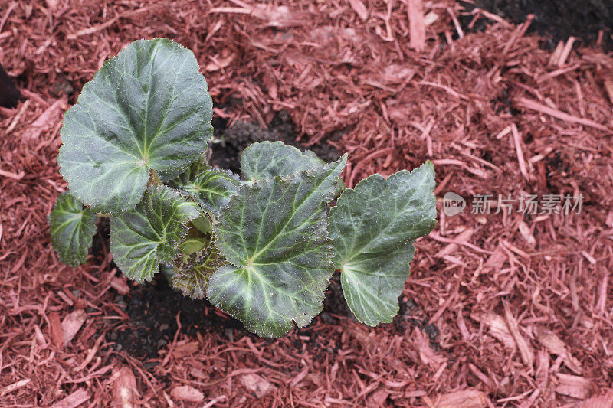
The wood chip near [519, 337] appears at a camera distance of 55.9cm.
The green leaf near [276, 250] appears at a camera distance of 41.8cm.
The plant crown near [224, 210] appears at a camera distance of 40.7cm.
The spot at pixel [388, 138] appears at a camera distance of 58.9cm.
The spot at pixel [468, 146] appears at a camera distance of 59.1cm.
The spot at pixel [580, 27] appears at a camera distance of 65.0cm.
